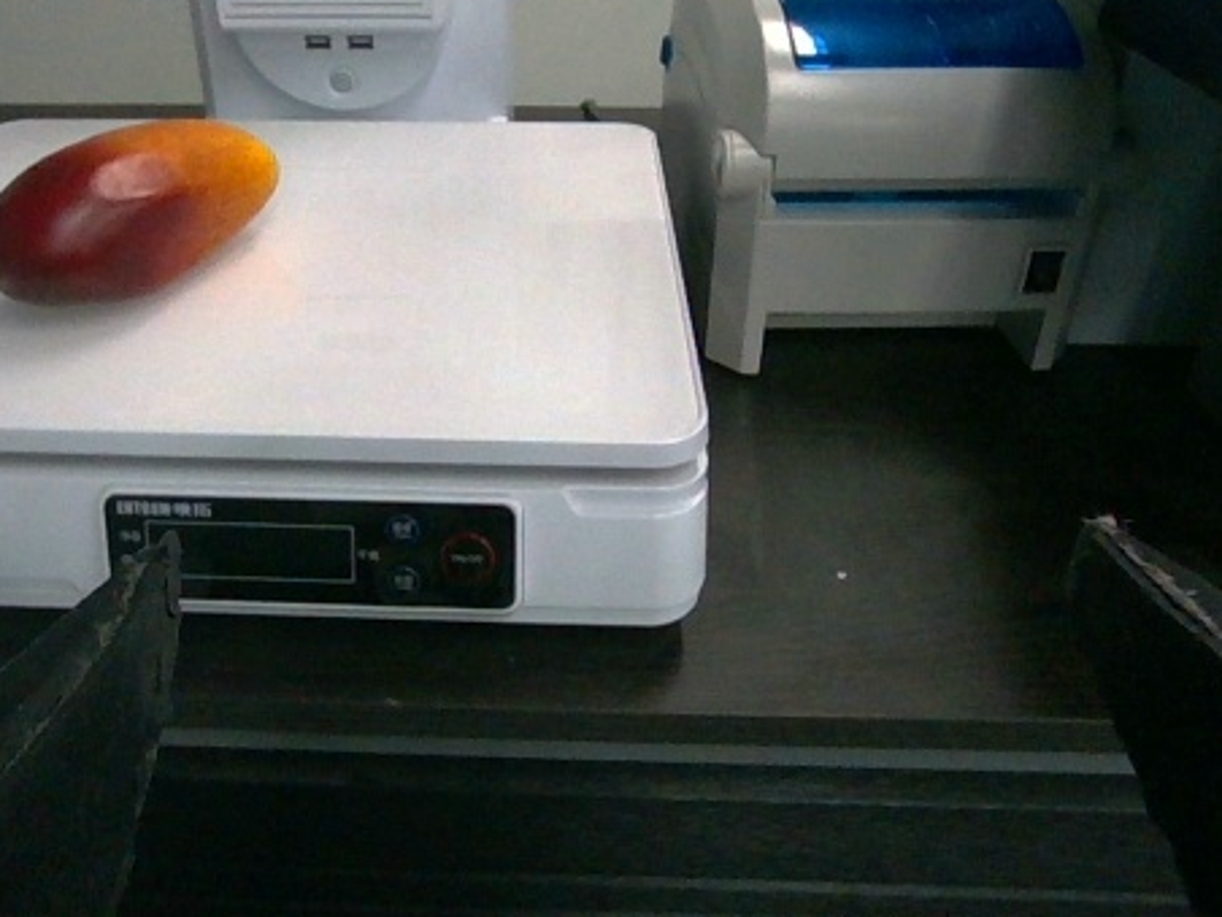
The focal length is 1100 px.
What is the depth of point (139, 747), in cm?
8.9
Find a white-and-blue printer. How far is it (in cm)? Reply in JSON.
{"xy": [898, 147], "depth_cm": 46.7}
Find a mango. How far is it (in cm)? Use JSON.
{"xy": [128, 206], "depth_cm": 37.9}
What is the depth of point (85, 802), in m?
0.080
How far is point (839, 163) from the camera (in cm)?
46.9
